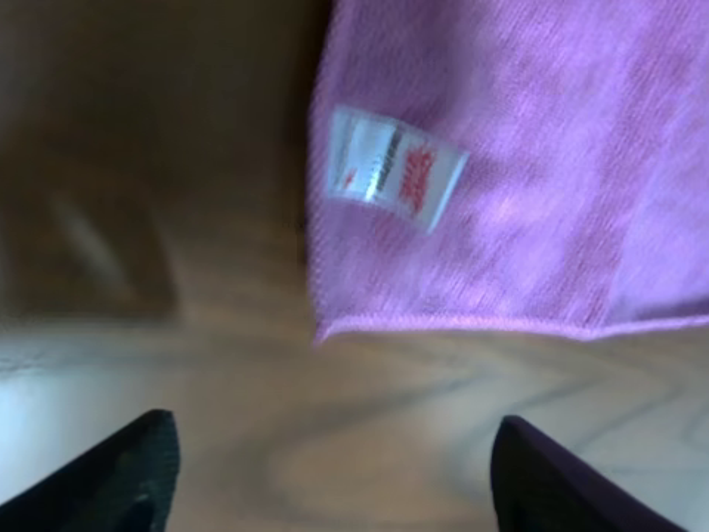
how far the surface at <198, 348> from the surface at <529, 247>
I need it in metres.
Answer: 0.117 meters
Camera-to-surface at <245, 282> range (metres)?
Answer: 0.120 meters
Depth reading at the surface at <272, 251> (metres)?
Answer: 0.121 meters
The surface at <257, 110> is how far from the camera (metres)?
Answer: 0.106 meters
Work out whether the surface at <220, 93> or the surface at <285, 396> is the more distant one.
Answer: the surface at <285, 396>
camera to the surface at <198, 348> distance pls
I need it in metres.
Answer: 0.120 meters
So how far away from us is the surface at <529, 247> in this picture (metres)?
Answer: 0.172 meters
